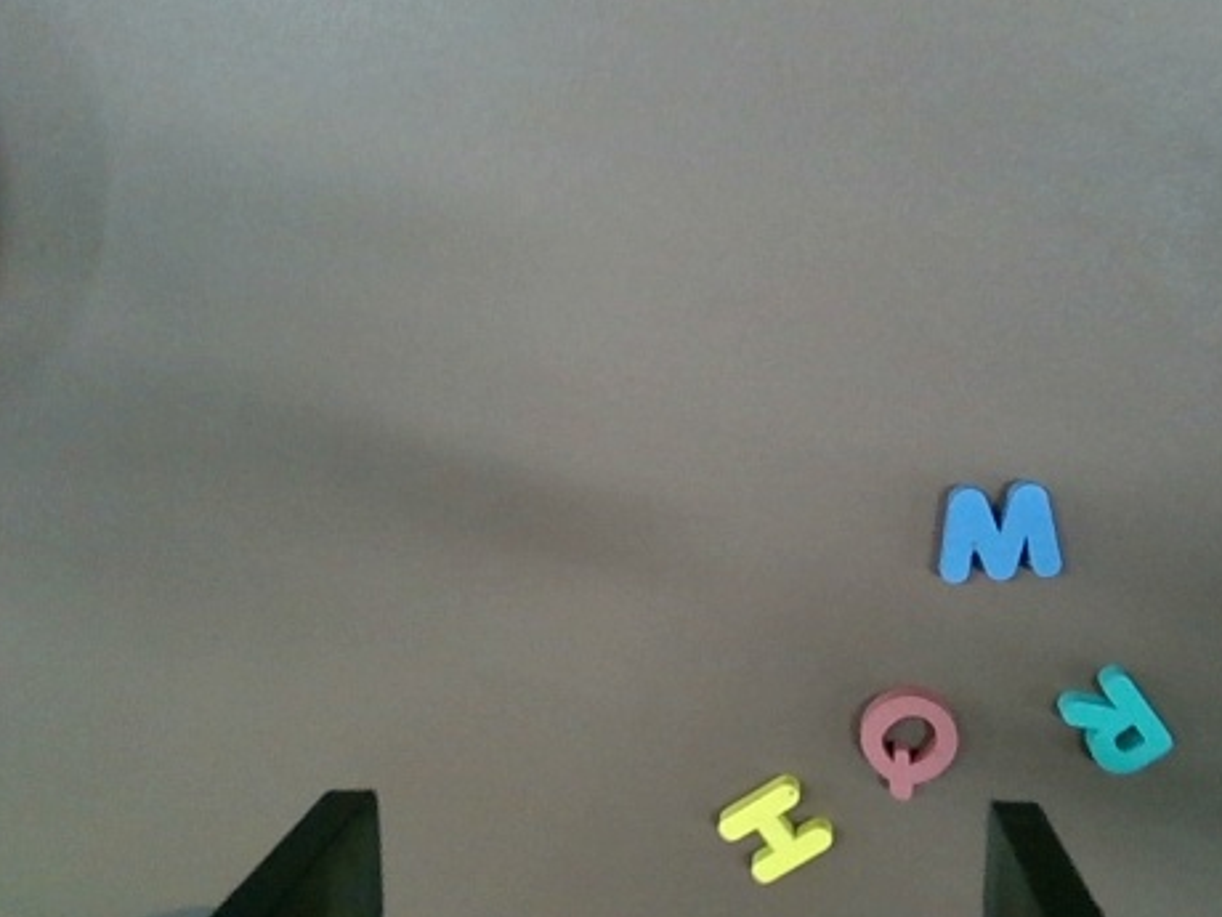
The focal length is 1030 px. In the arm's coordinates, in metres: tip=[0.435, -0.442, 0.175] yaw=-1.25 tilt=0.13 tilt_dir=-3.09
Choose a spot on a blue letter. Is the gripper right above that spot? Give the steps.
Blue letter: at (1026, 540)
Going straight down, the gripper lands at: (736, 532)
Error right in the image ~ 0.094 m
Error up in the image ~ -0.002 m
Image right, in the arm's axes = (cos(yaw), sin(yaw)) = (cos(-1.25), sin(-1.25)) = (0.315, -0.949)
Image up, in the arm's axes = (-sin(yaw), cos(yaw)) = (0.949, 0.315)
Move = error right * image right + error up * image up = 0.094 * (0.315, -0.949) + (-0.002) * (0.949, 0.315) = (0.028, -0.090) m
Goal = tip + move = (0.435, -0.442) + (0.028, -0.090) = (0.463, -0.532) m
Length of the move = sqrt(0.028**2 + (-0.090)**2) = 0.094 m
Lined up (within 0.02 m)? 0.094 >= 0.02, so no
